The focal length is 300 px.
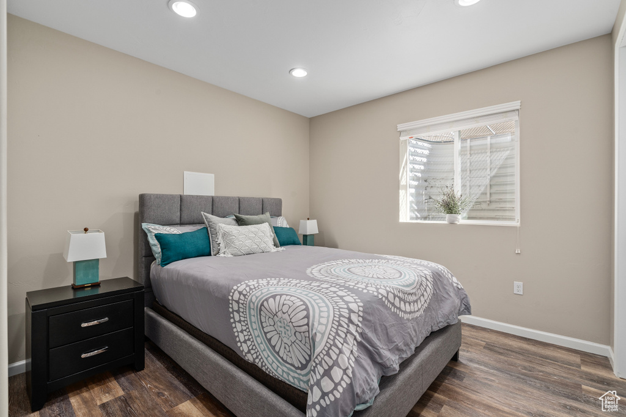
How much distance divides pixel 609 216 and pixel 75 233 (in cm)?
422

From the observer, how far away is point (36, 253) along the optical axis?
2293 millimetres

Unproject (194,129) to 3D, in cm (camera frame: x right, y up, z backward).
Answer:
(-129, 86, -328)

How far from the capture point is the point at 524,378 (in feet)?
6.91

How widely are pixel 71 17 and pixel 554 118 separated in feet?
13.2

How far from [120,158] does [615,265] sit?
161 inches

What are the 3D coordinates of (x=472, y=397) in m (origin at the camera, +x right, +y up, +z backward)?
(1.00, -1.18, -1.88)

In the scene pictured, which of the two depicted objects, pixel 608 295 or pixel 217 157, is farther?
pixel 217 157

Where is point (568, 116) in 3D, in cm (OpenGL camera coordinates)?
(221, 80, -261)

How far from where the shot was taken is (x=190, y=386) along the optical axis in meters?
1.98

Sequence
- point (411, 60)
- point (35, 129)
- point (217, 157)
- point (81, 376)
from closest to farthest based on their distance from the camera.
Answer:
point (81, 376) < point (35, 129) < point (411, 60) < point (217, 157)

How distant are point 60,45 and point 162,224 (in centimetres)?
164

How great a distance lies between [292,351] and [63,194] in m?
2.33

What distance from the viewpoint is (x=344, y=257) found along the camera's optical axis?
8.52 ft

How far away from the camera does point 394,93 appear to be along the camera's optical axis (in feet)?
12.2

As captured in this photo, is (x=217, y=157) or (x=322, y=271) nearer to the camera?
(x=322, y=271)

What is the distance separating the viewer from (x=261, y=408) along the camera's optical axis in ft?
4.68

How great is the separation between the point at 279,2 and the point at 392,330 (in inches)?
86.8

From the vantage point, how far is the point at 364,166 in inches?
159

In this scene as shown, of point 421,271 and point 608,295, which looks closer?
point 421,271

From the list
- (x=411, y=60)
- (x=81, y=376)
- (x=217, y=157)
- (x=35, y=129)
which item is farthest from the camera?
(x=217, y=157)

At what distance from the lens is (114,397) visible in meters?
1.86

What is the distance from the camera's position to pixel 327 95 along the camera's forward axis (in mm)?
3773
